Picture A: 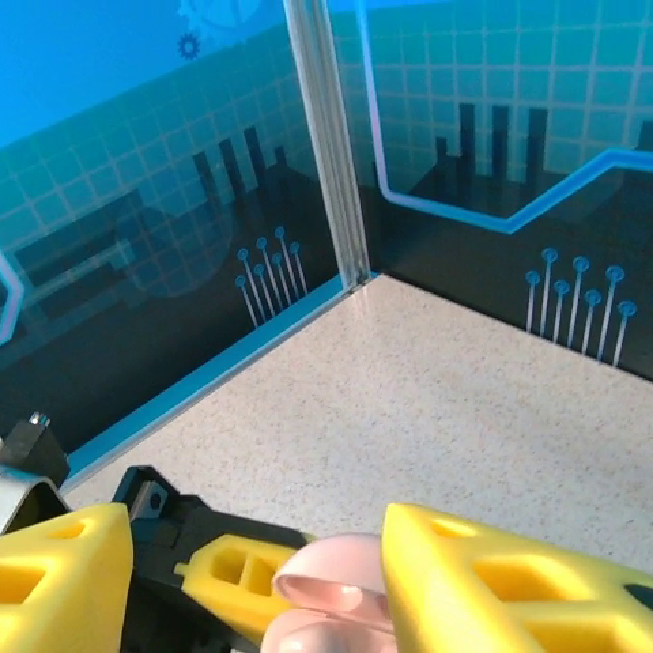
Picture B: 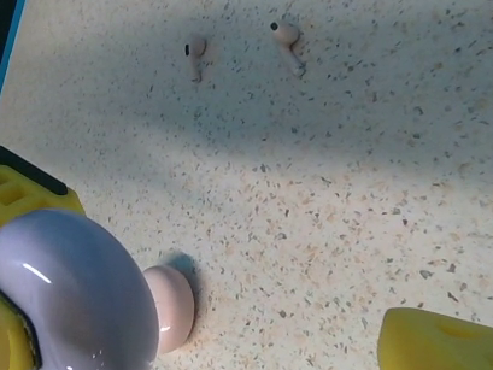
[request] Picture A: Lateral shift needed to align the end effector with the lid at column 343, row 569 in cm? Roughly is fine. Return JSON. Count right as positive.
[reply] {"right_cm": 2}
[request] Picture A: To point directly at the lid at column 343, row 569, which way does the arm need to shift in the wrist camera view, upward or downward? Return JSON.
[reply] {"estimate": "down"}
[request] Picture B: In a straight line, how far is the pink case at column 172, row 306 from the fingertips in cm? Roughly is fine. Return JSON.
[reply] {"estimate_cm": 17}
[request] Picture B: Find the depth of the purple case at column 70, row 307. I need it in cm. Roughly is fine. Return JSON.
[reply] {"estimate_cm": 10}
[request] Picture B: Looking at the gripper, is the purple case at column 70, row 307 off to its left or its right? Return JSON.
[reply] {"estimate": "left"}
